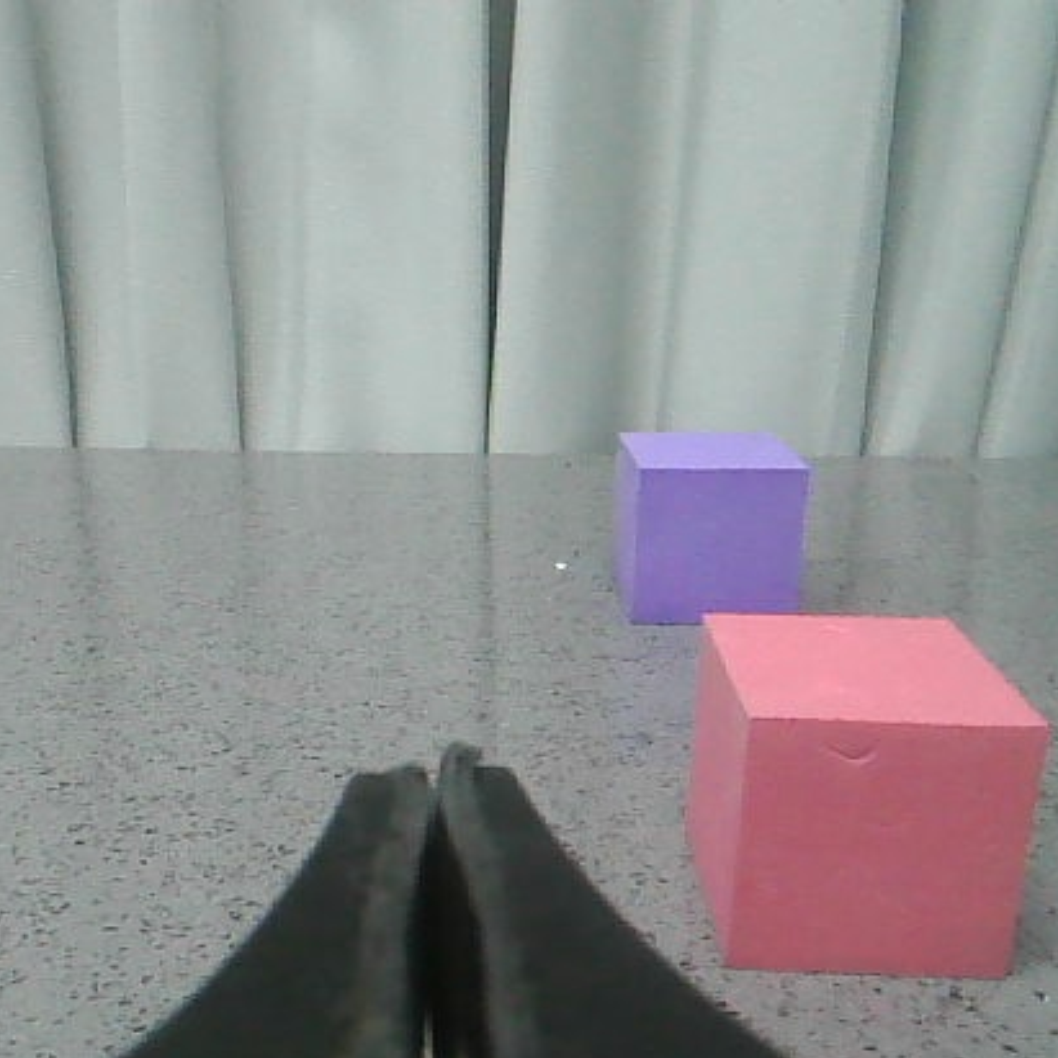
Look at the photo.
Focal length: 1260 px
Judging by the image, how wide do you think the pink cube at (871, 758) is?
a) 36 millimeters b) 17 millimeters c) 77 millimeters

c

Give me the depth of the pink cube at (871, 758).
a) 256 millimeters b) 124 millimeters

a

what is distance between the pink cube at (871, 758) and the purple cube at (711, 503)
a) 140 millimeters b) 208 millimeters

b

